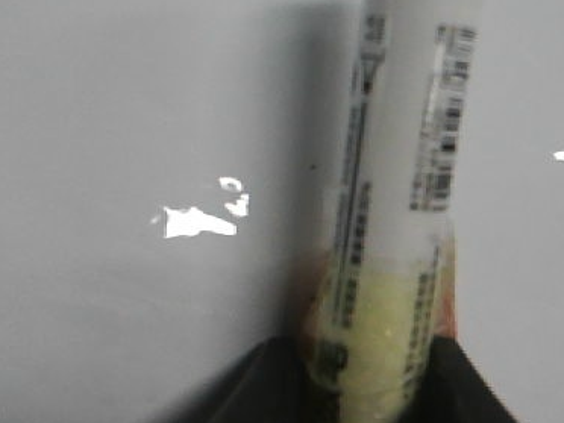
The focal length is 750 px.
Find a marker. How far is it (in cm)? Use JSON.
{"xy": [376, 317], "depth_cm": 9.8}
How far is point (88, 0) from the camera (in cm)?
11.1
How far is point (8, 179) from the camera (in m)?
0.11
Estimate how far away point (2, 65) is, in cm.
10.8
